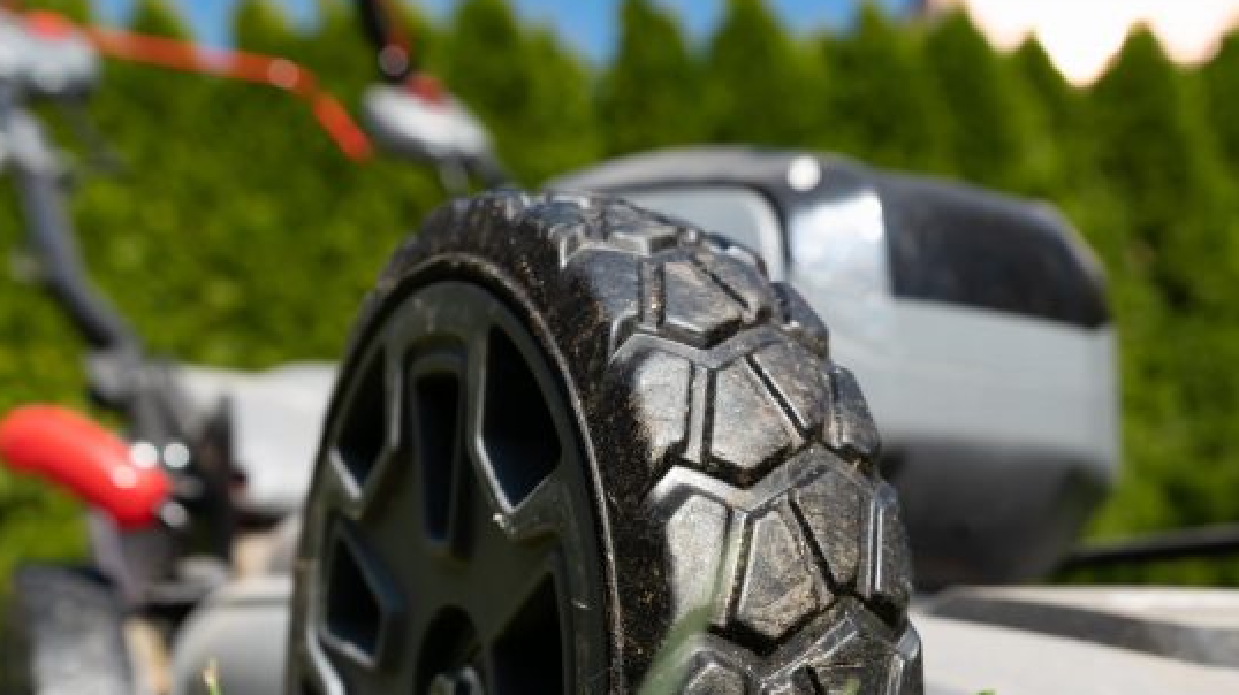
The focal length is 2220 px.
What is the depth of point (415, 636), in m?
0.66
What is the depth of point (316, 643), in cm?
70.6
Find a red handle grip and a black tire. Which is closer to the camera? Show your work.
Red handle grip: at (81, 461), depth ≈ 101.9 cm
Black tire: at (581, 597), depth ≈ 54.2 cm
Comparison: 54.2 < 101.9
Closer to the camera: black tire
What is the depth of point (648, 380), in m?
0.53
